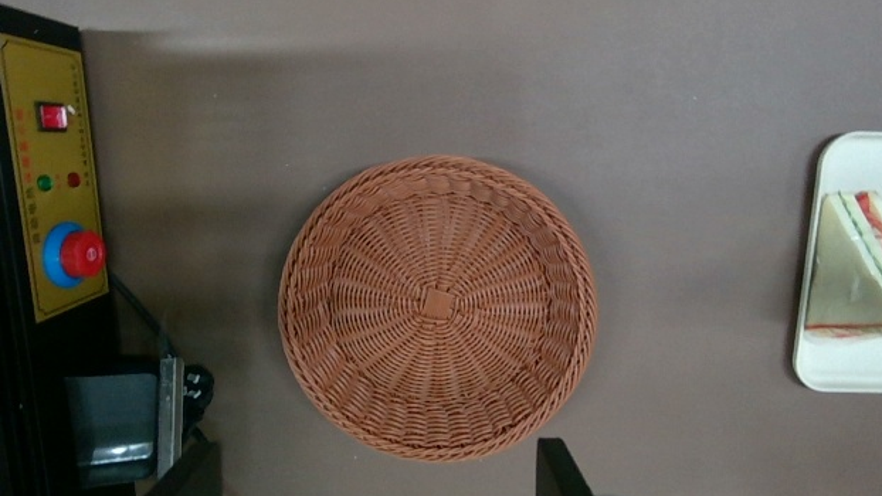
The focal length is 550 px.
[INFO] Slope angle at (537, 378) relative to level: 53°
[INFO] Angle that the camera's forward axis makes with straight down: 11°
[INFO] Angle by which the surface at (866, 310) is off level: 74°
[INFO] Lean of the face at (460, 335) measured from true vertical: 88°
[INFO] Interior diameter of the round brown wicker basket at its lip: 273 mm
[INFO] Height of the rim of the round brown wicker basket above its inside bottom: 46 mm
